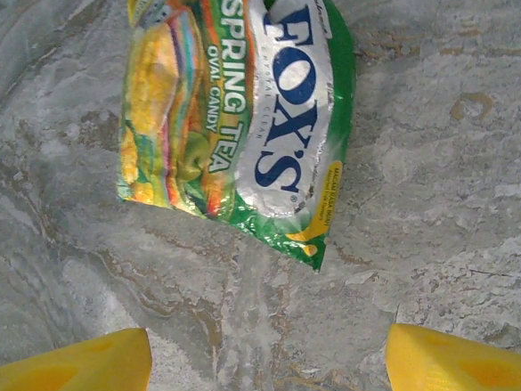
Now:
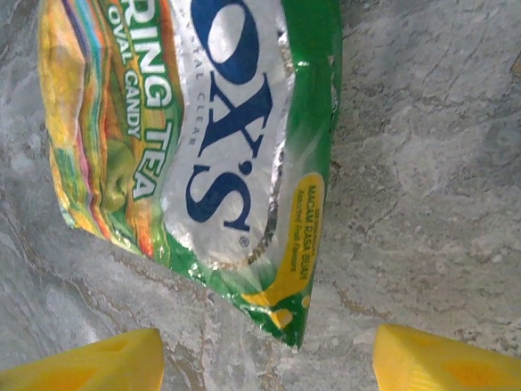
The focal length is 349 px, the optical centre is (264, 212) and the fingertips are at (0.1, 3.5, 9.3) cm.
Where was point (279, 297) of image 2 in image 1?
[311, 235]
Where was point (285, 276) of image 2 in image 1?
[316, 222]
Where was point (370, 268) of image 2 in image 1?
[360, 231]
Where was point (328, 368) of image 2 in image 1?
[325, 304]
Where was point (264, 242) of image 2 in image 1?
[306, 200]
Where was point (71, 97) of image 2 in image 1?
[163, 99]
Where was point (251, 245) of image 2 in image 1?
[298, 201]
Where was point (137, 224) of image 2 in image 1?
[211, 188]
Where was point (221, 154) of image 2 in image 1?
[281, 145]
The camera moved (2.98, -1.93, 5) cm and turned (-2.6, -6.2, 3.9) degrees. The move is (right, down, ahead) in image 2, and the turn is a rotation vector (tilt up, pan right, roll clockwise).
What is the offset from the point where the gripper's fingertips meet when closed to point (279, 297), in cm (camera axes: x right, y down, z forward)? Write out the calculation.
Same point in image 1: (311, 235)
Lens distortion: small
Corrected for the turn = (311, 235) rotated by (2.6, 6.2, -3.9) degrees = (351, 215)
Shift in y = 215 - 297 = -82 px
Pixels from centre = 215 - 212 = 3 px
Depth = (focal length * move down - pixels from centre * move ahead) / shift = (349 * (-1.93) - 3 * 5) / (-82) = (-673.57 - 15) / (-82) = -688.57 / (-82) = 8.4 cm
Right of the camera = (x - centre x) * depth / focal length = (279 - 264) * 8.4 / 349 = 0.4 cm
Down from the camera = (y - centre y) * depth / focal length = (297 - 212) * 8.4 / 349 = 2.0 cm
From the fingertips = (right, down, depth) - fingertips = (0.4, 2.0, 8.4) - (0.1, 3.5, 9.3) = (0.3, -1.5, -0.9) cm
Would closing now pinch that exact spot? maybe
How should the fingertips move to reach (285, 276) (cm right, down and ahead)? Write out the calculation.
Same point in image 1: (316, 222)
Lens distortion: small
Corrected for the turn = (316, 222) rotated by (2.6, 6.2, -3.9) degrees = (355, 201)
Shift in y = 201 - 276 = -75 px
Pixels from centre = 201 - 212 = -11 px
Depth = (focal length * move down - pixels from centre * move ahead) / shift = (349 * (-1.93) - (-11) * 5) / (-75) = (-673.57 - (-55)) / (-75) = -618.57 / (-75) = 8.2 cm
Right of the camera = (x - centre x) * depth / focal length = (285 - 264) * 8.2 / 349 = 0.5 cm
Down from the camera = (y - centre y) * depth / focal length = (276 - 212) * 8.2 / 349 = 1.5 cm
From the fingertips = (right, down, depth) - fingertips = (0.5, 1.5, 8.2) - (0.1, 3.5, 9.3) = (0.4, -2.0, -1.1) cm
Would closing now pinch that exact spot? no
